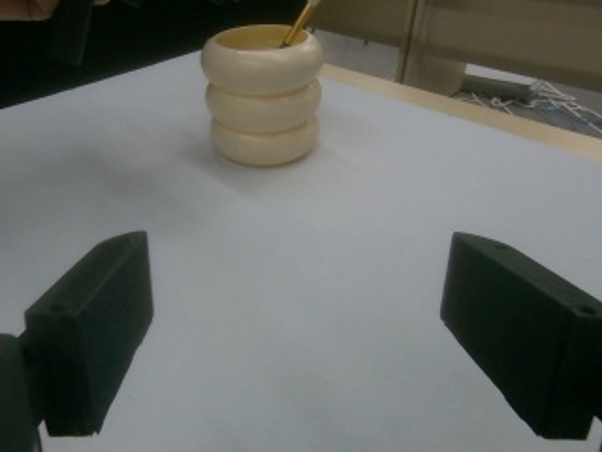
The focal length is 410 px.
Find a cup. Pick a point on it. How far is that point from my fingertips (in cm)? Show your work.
Where the fingertips would meet: at (291, 249), depth ≈ 11.2 cm
Cup: at (264, 89), depth ≈ 31.7 cm
Forward = object depth − fingertip depth = 31.7 − 11.2 = 20.5 cm
Right of the fingertips ≈ -0.5 cm
Down from the fingertips ≈ -11.2 cm
Total distance = √(forward² + right² + down²) = √(20.5² + (-0.5)² + (-11.2)²) = 23.4 cm
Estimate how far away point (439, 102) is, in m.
0.52
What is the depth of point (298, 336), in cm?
22.9
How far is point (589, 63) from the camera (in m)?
1.30
